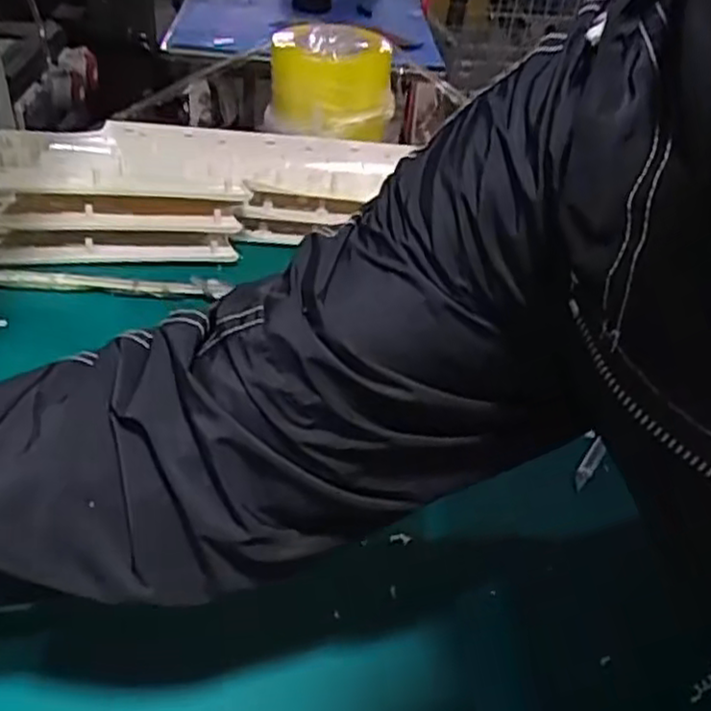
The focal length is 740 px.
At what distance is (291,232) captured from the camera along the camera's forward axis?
0.835 metres

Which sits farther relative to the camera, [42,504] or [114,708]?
[114,708]

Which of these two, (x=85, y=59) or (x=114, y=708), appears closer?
(x=114, y=708)

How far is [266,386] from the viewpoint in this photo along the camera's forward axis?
11.86 inches

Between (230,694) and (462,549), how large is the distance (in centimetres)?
19.1

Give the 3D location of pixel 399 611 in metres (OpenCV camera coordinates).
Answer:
(0.029, 0.172, 0.499)

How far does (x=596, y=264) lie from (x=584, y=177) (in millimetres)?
26

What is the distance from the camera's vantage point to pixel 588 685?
0.472m

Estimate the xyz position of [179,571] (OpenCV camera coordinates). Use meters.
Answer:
(-0.079, 0.097, 0.334)

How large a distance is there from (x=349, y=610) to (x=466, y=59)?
1.961 m

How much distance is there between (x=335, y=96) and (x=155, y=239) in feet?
0.785

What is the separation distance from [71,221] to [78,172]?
0.055m

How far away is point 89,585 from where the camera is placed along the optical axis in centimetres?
32.7

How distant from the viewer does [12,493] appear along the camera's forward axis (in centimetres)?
32.5

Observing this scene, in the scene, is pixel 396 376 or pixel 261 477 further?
pixel 261 477

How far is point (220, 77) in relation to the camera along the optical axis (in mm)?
1284

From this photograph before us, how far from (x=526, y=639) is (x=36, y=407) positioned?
0.339 m

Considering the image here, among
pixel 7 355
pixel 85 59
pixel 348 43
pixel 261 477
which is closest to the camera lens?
pixel 261 477

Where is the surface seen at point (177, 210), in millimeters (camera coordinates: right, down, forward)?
(-182, -148, 759)

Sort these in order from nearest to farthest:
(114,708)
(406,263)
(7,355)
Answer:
(406,263) < (114,708) < (7,355)

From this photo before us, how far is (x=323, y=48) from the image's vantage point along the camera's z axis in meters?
0.810

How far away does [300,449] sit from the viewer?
1.016 ft

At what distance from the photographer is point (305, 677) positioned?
1.509 ft
